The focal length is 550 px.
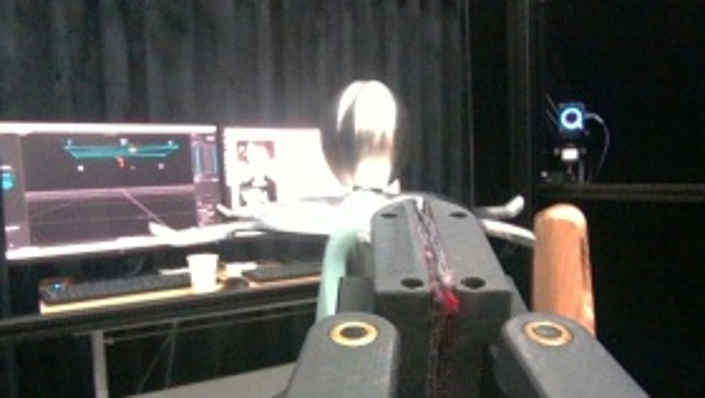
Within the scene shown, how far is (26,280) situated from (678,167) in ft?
5.684

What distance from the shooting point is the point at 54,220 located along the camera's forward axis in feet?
4.737

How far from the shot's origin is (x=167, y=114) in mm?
2015

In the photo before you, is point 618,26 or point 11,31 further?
point 11,31

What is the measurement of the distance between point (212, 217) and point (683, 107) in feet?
4.137

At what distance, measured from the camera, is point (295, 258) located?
6.145 ft

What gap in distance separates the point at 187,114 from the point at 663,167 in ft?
5.127

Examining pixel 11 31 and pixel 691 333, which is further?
pixel 11 31

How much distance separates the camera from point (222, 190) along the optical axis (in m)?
1.679

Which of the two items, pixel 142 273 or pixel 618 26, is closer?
pixel 618 26

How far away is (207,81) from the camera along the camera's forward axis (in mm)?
2085

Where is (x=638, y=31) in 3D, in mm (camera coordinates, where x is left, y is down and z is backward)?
(-692, -405, -1321)

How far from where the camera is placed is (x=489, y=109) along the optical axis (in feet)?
5.190

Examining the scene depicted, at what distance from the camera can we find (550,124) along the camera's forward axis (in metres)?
1.542

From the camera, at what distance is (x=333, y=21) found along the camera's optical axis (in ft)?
7.688

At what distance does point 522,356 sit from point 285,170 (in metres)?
1.725

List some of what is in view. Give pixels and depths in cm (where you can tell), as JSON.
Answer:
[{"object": "paper cup", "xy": [202, 270], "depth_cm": 133.9}, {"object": "teal handle", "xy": [338, 268]}]

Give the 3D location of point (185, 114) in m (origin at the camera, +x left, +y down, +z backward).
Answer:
(0.612, -0.307, -2.041)
